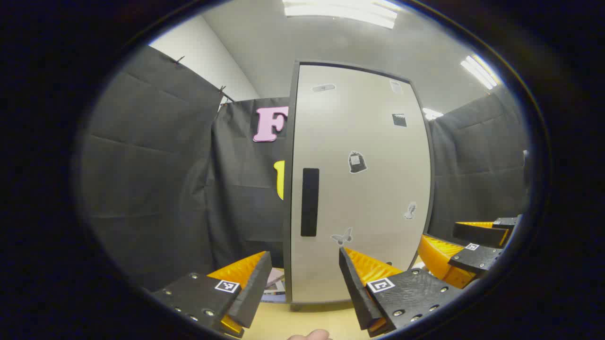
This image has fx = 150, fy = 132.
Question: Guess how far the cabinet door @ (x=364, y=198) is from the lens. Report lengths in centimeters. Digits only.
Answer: 31

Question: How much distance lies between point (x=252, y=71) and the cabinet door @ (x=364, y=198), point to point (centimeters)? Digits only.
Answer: 281

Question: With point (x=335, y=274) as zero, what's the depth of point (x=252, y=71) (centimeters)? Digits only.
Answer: 166

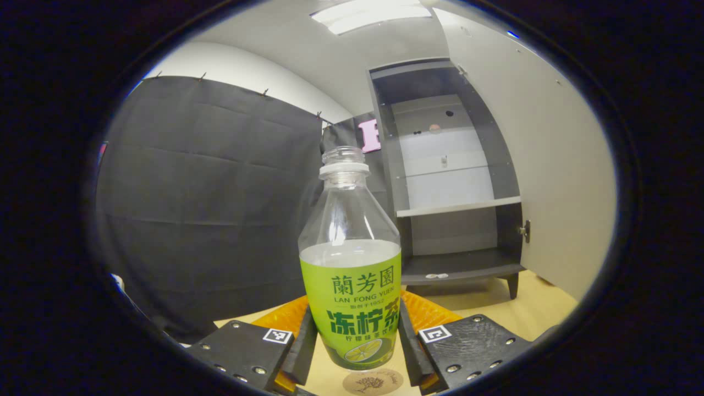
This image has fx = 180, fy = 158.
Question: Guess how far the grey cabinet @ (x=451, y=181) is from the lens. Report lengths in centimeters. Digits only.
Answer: 66

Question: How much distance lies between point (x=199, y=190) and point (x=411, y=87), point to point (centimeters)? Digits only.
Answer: 119

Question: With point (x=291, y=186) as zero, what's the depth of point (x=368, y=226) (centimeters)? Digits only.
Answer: -104

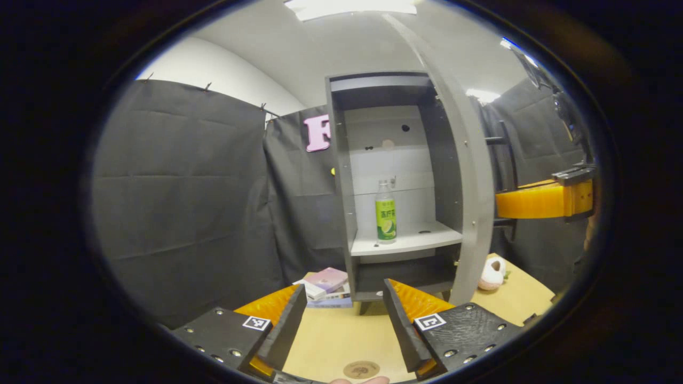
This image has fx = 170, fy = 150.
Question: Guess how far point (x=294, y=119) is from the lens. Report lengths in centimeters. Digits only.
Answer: 126

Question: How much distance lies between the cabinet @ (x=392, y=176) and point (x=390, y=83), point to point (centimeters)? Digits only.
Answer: 45

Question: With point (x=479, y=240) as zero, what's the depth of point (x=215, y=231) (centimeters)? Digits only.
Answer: 44

